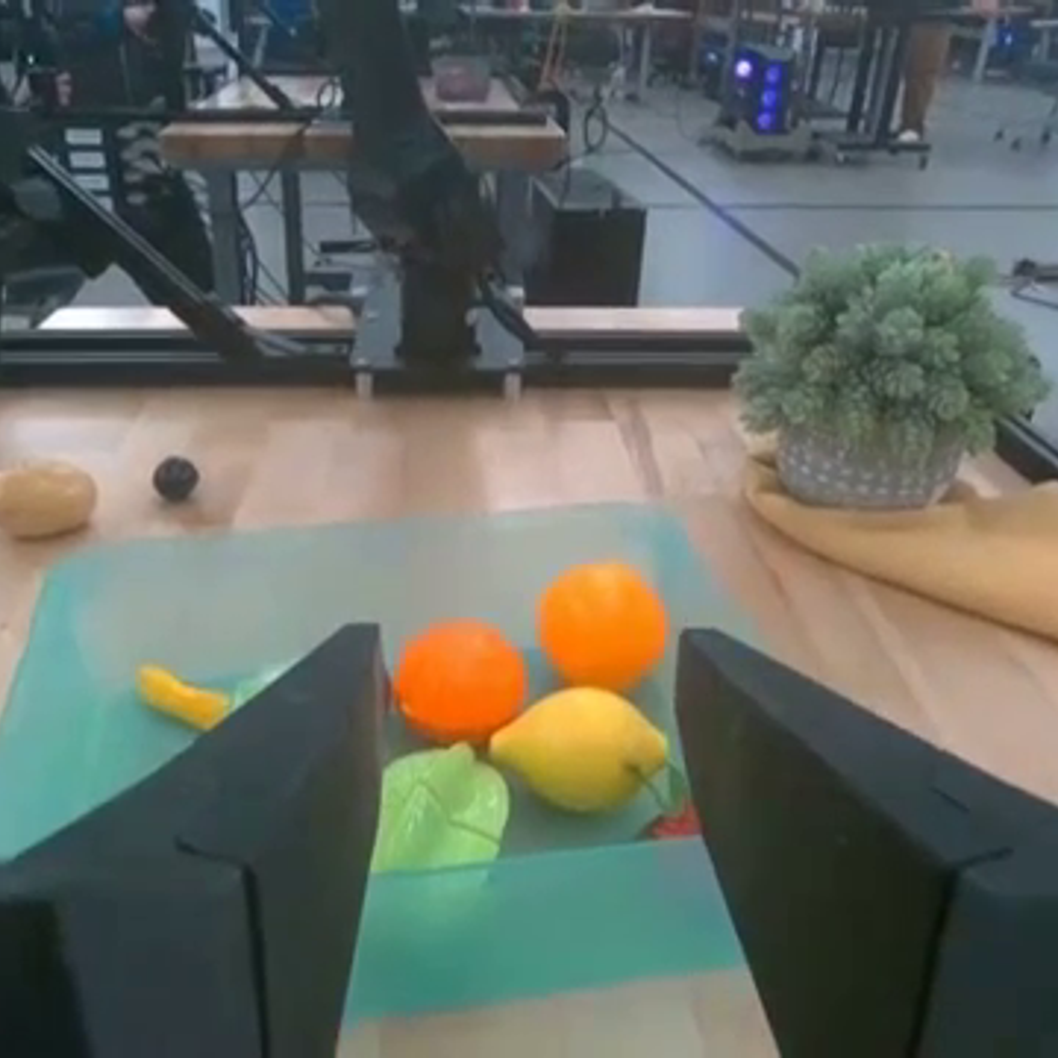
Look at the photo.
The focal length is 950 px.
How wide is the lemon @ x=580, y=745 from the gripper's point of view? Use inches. 1.8
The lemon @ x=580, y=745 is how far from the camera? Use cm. 33.1
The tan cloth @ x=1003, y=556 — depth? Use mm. 459
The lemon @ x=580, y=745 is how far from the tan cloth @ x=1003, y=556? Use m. 0.265
